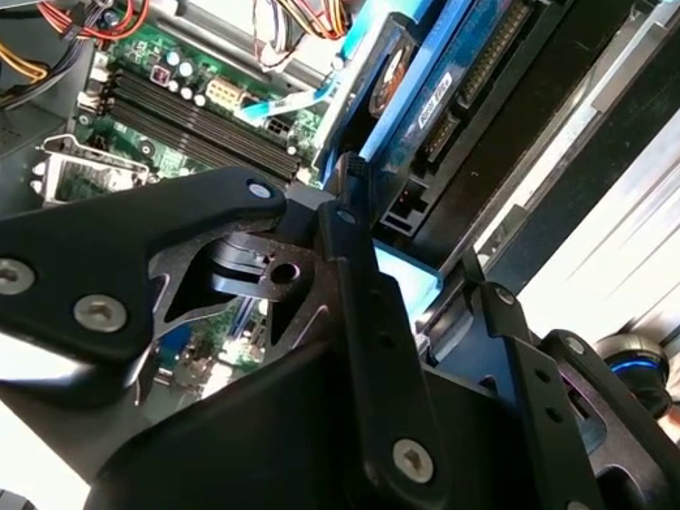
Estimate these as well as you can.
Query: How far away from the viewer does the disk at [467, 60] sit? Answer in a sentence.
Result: From the lens, the disk at [467, 60] is about 4.6 inches away.
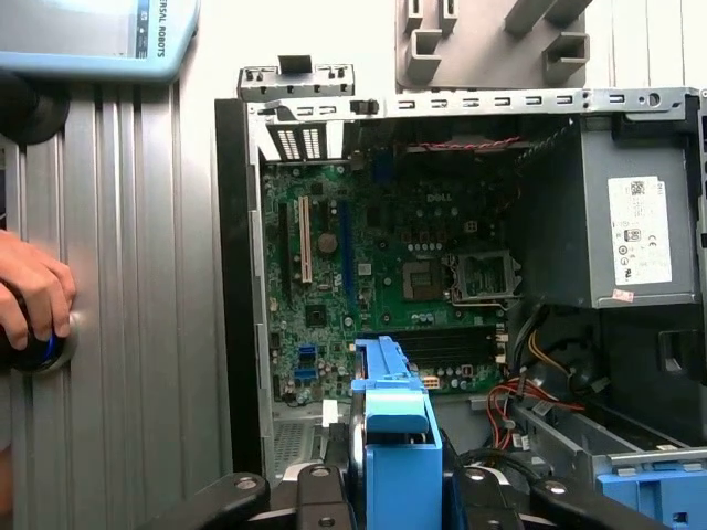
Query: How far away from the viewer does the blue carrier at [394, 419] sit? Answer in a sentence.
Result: From the lens, the blue carrier at [394, 419] is about 4.5 inches away.
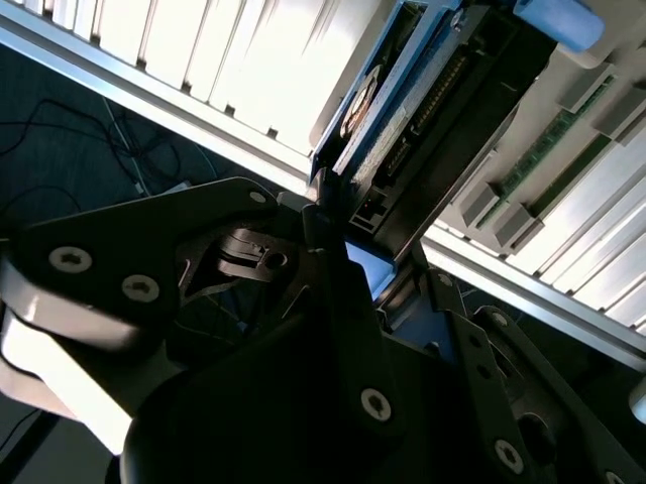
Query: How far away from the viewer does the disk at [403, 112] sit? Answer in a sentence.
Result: From the lens, the disk at [403, 112] is about 4.9 inches away.
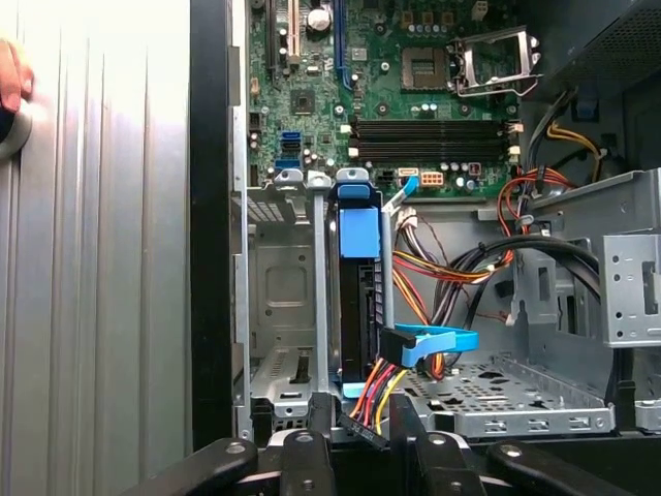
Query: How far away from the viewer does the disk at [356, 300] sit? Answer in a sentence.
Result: From the lens, the disk at [356, 300] is about 8.8 inches away.
